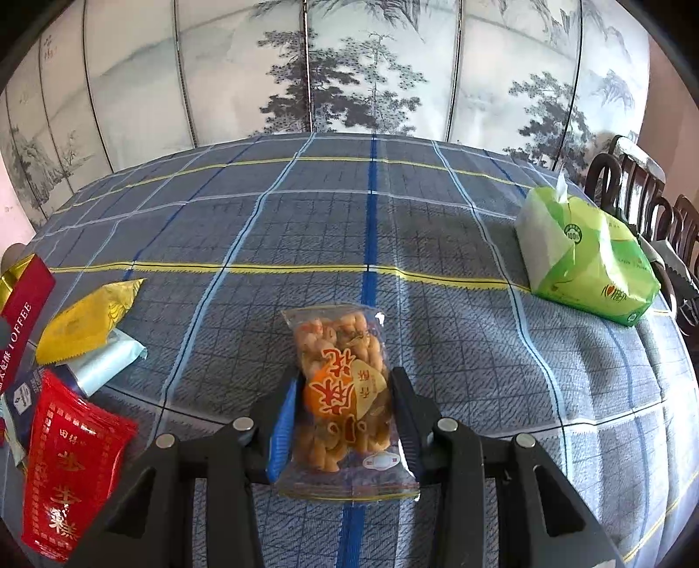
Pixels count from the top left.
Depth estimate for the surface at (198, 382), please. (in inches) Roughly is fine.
5
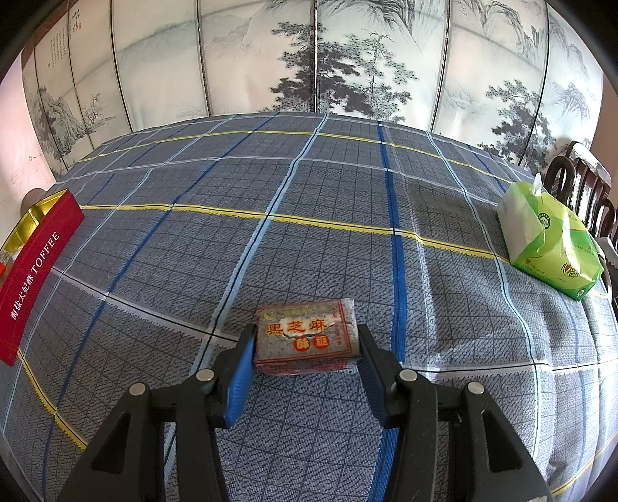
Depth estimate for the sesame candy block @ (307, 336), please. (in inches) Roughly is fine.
4
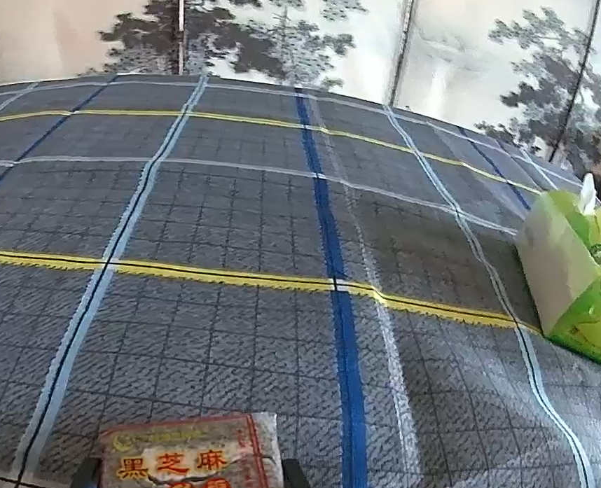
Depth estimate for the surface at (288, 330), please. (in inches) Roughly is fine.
7
